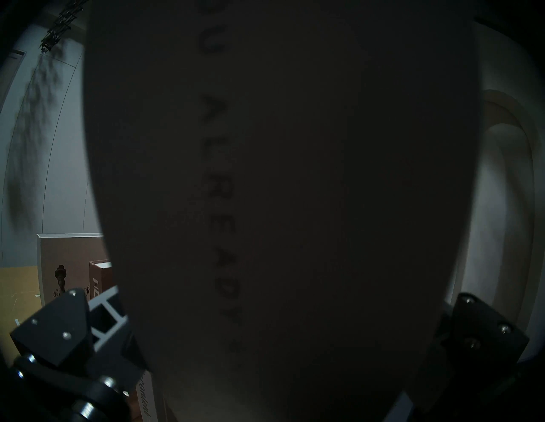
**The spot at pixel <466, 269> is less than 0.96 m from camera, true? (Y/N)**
N.

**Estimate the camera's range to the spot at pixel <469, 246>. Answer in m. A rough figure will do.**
That's 1.2 m.

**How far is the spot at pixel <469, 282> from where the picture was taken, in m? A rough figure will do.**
The spot at pixel <469, 282> sits about 1.2 m away.

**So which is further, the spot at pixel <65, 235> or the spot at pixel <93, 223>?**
Probably the spot at pixel <93, 223>.

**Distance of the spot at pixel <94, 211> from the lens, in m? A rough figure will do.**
Depth: 1.8 m.

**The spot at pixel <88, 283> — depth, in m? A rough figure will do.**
Roughly 0.4 m.

